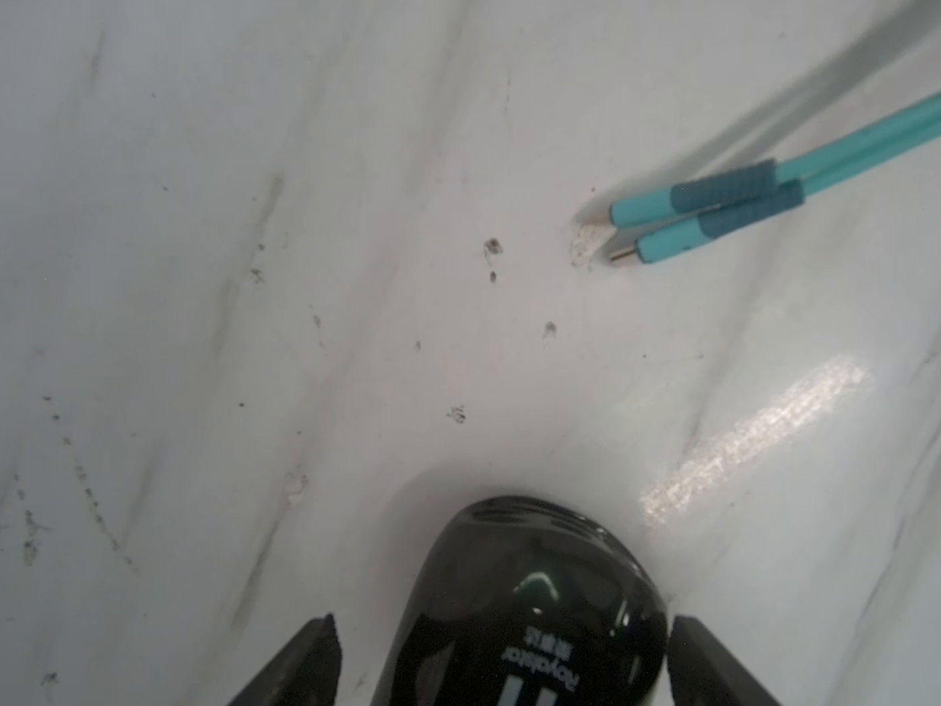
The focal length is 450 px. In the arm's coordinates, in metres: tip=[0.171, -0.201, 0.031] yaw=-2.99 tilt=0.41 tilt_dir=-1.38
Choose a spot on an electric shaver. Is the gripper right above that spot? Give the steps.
Electric shaver: pixel (515, 653)
Going straight down, the gripper lands at: (506, 645)
Offset right in the picture ≈ 0.003 m
Offset up in the picture ≈ 0.005 m
Picture right, in the arm's axes = (cos(yaw), sin(yaw)) = (cos(-2.99), sin(-2.99)) = (-0.989, -0.151)
Picture up, in the arm's axes = (-sin(yaw), cos(yaw)) = (0.151, -0.989)
Move = offset right × picture right + offset up × picture up = 0.003 × (-0.989, -0.151) + 0.005 × (0.151, -0.989) = (-0.002, -0.005) m
Target = tip + move = (0.171, -0.201) + (-0.002, -0.005) = (0.169, -0.206) m
Distance to move = √((-0.002)² + (-0.005)²) = 0.005 m
Lined up (within 0.02 m)? 0.005 < 0.02, so yes
